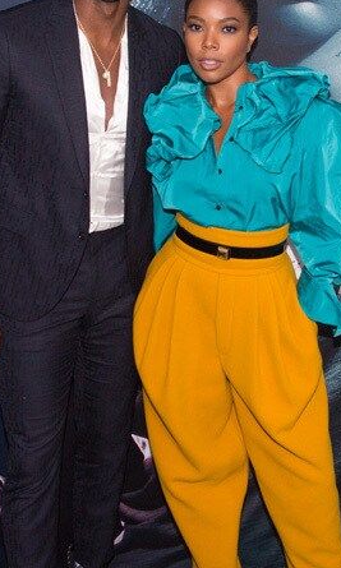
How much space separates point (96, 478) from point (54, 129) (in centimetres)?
95

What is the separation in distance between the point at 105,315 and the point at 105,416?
287 mm

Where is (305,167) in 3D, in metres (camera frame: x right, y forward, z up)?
(0.27, 1.93, 0.23)

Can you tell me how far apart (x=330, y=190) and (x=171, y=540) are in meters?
1.29

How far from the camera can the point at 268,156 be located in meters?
1.92

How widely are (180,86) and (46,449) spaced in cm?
87

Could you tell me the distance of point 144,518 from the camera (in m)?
2.74

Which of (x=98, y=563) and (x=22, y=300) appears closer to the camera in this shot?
(x=22, y=300)

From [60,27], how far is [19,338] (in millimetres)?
673

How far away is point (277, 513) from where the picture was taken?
2.30m

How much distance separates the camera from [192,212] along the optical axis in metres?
2.03

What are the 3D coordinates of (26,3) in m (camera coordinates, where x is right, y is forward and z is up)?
(-0.30, 2.01, 0.58)

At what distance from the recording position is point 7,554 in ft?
8.16

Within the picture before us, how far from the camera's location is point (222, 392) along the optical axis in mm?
2201

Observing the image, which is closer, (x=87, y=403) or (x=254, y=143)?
(x=254, y=143)

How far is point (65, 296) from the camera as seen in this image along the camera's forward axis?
2.14m

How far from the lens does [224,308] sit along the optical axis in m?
2.06

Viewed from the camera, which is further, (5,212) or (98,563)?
(98,563)

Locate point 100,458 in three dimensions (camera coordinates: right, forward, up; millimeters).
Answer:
(-178, 2442, -444)

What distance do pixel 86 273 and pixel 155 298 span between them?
163mm

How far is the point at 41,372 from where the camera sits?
2.16 m
